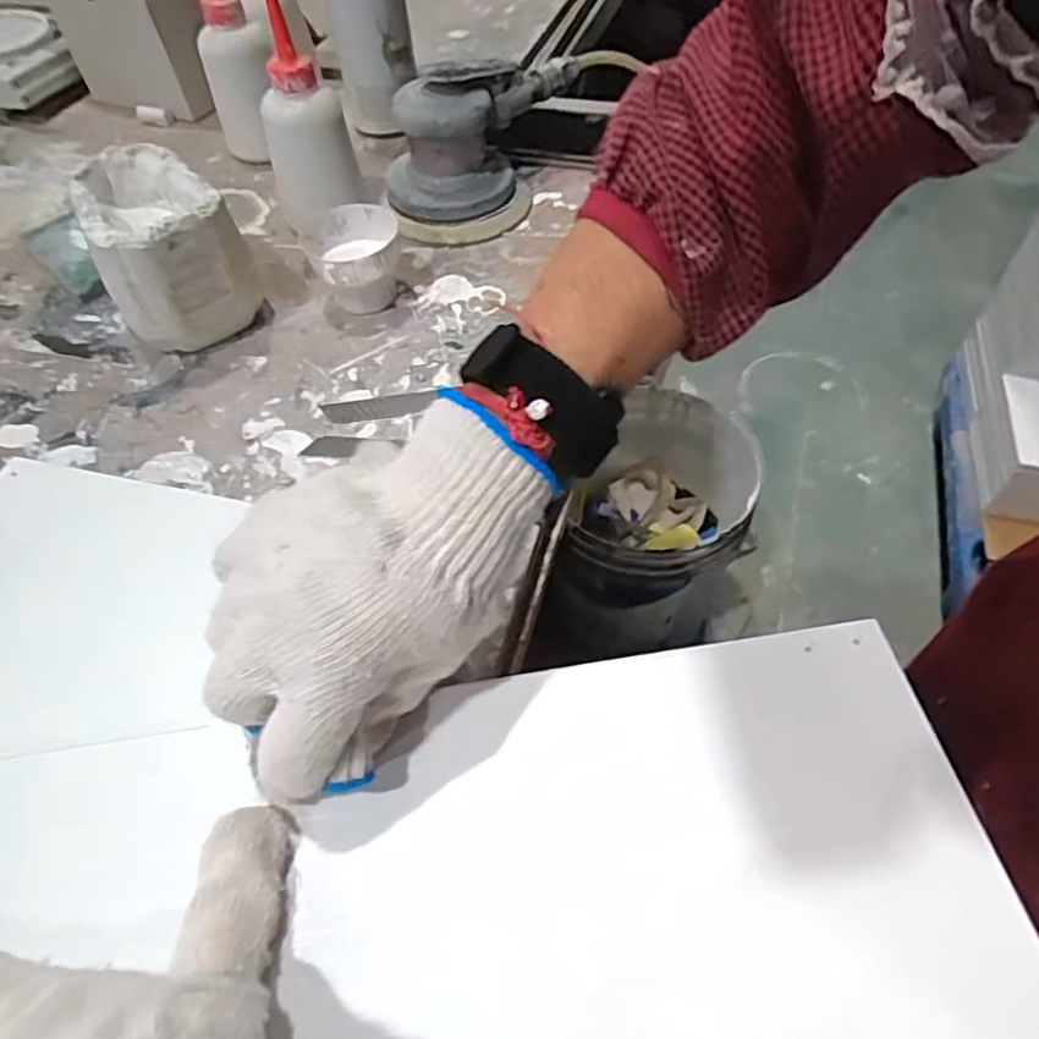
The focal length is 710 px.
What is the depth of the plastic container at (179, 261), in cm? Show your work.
Endpoints: (114, 145), (214, 345)
Physical size ≈ 14.4 cm
Apparent size = √((214 - 114)² + (345 - 145)²) = 224 px
Depth = focal length · physical size / apparent size = 710 · 14.4 / 224 = 45.6 cm
